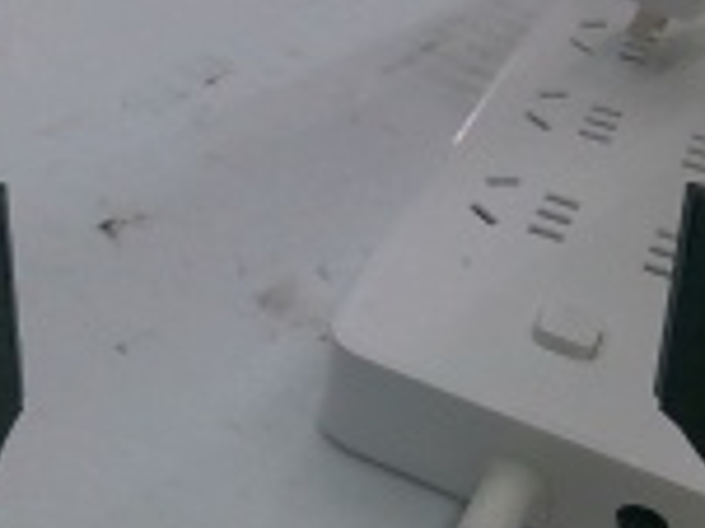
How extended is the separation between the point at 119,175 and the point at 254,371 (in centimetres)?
8.2

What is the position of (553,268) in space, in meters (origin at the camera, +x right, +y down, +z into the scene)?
(0.042, 0.001, 0.221)

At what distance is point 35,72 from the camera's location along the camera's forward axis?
0.319 meters

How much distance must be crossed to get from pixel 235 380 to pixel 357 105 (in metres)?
0.117

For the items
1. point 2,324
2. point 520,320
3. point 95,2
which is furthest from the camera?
point 95,2

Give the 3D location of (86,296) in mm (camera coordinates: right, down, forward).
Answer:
(-66, 8, 245)

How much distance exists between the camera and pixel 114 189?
0.911 feet

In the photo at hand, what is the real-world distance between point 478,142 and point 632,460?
9.6cm

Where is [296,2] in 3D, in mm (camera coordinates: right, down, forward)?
(-21, -94, 362)

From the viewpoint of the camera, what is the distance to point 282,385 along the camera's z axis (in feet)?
0.758

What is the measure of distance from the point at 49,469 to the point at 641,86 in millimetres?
181

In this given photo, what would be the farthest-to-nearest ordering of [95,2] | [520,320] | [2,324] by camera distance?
[95,2]
[520,320]
[2,324]

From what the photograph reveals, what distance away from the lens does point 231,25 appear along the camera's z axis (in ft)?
1.141

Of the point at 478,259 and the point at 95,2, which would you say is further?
the point at 95,2

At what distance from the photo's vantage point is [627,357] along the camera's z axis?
0.669 feet

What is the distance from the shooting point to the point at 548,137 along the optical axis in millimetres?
257

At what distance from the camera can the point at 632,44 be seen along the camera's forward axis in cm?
29.5

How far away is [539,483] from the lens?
0.195 metres

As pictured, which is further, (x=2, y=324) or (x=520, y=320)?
(x=520, y=320)

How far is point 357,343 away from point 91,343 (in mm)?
71

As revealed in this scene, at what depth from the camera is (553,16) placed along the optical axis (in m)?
0.303

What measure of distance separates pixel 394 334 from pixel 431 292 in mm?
15
